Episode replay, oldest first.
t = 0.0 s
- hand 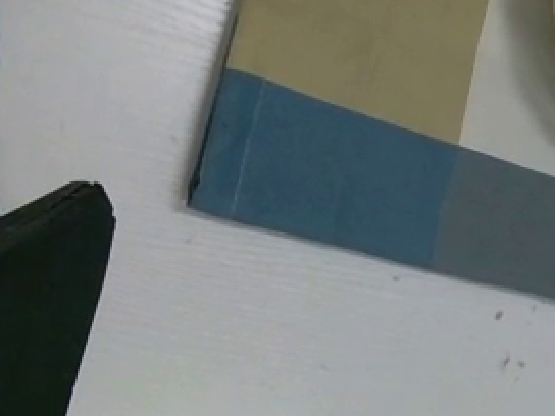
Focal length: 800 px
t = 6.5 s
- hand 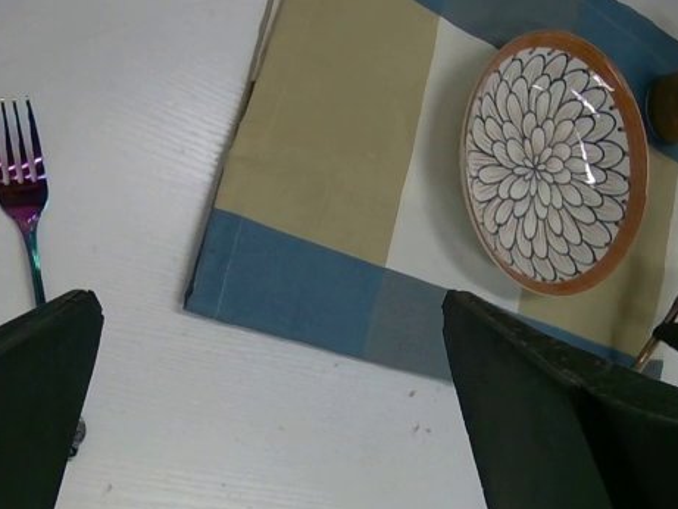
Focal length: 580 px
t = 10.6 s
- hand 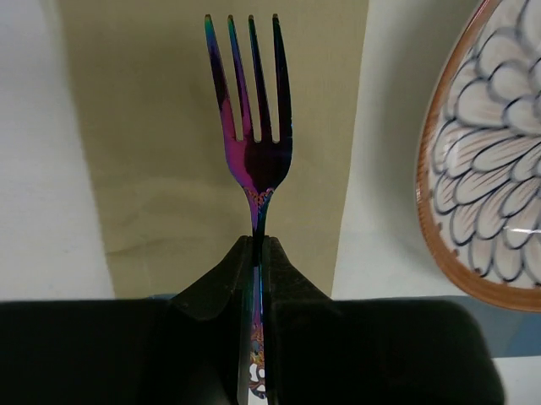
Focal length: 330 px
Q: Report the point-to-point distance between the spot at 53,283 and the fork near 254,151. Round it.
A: 16 cm
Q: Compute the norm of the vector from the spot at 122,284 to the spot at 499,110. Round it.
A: 22 cm
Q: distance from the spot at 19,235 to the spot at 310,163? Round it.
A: 17 cm
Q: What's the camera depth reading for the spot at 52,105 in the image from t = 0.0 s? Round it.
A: 35 cm
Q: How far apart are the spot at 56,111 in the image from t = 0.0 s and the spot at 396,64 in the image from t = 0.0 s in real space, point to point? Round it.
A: 16 cm
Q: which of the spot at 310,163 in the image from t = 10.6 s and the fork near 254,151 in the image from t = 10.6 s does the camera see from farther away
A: The spot at 310,163 in the image from t = 10.6 s
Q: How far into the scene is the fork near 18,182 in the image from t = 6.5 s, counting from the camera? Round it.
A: 30 cm
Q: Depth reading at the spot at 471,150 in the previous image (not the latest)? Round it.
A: 44 cm
